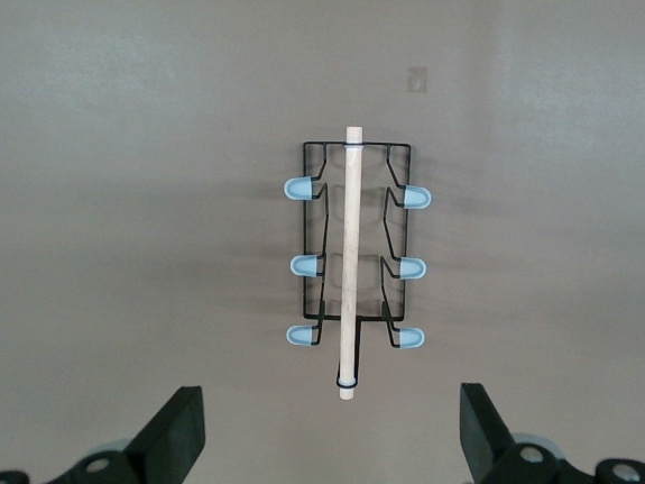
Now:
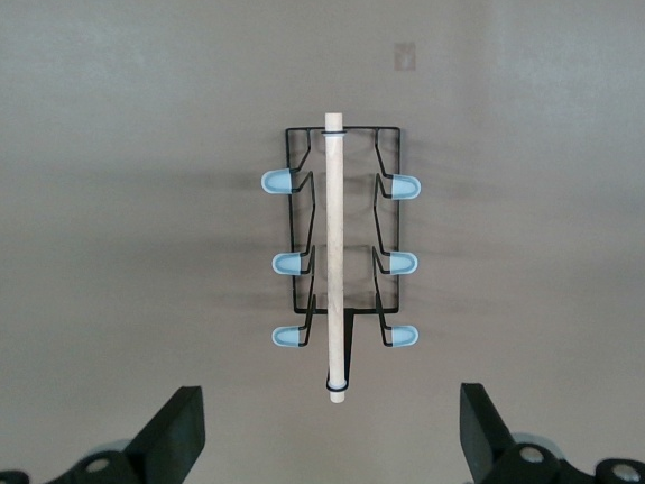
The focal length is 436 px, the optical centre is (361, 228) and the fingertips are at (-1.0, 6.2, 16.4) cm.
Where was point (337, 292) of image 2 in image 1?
[350, 292]
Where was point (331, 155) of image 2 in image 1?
[351, 165]
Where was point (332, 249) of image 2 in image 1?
[348, 252]
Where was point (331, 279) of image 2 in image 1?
[346, 280]
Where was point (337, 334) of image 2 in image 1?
[349, 332]
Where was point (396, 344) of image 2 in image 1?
[403, 345]
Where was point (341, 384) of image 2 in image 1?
[351, 381]
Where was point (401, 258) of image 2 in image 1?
[410, 264]
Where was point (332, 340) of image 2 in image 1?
[344, 338]
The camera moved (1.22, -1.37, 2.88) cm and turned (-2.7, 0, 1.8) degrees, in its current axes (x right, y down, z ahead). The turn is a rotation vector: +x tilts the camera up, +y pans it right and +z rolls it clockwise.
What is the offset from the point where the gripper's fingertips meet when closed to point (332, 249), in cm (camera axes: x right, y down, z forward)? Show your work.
Match in image 1: (348, 252)
Lens distortion: small
Without the rotation = (348, 252) rotated by (2.7, 0, -1.8) degrees = (348, 232)
Disparity in y = 232 - 249 = -17 px
Pixels from centre = 232 - 228 = 4 px
Depth = (focal length * move down - pixels from centre * move ahead) / disparity = (436 * (-1.37) - 4 * 2.88) / (-17) = (-597.32 - 11.52) / (-17) = -608.84 / (-17) = 35.8 cm
Right of the camera = (x - centre x) * depth / focal length = (332 - 361) * 35.8 / 436 = -2.4 cm
Down from the camera = (y - centre y) * depth / focal length = (249 - 228) * 35.8 / 436 = 1.7 cm
Offset = (right, down, depth) - fingertips = (-2.4, 1.7, 35.8) - (-1.0, 6.2, 16.4) = (-1.4, -4.5, 19.4) cm
If I closed now, would that point be between the fingertips? no
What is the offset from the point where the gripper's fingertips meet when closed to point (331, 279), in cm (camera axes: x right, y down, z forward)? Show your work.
Match in image 1: (346, 280)
Lens distortion: small
Without the rotation = (346, 280) rotated by (2.7, 0, -1.8) degrees = (347, 260)
Disparity in y = 260 - 279 = -19 px
Pixels from centre = 260 - 228 = 32 px
Depth = (focal length * move down - pixels from centre * move ahead) / disparity = (436 * (-1.37) - 32 * 2.88) / (-19) = (-597.32 - 92.16) / (-19) = -689.48 / (-19) = 36.3 cm
Right of the camera = (x - centre x) * depth / focal length = (331 - 361) * 36.3 / 436 = -2.5 cm
Down from the camera = (y - centre y) * depth / focal length = (279 - 228) * 36.3 / 436 = 4.2 cm
Offset = (right, down, depth) - fingertips = (-2.5, 4.2, 36.3) - (-1.0, 6.2, 16.4) = (-1.5, -2.0, 19.9) cm
If I closed now, would that point be between the fingertips? no
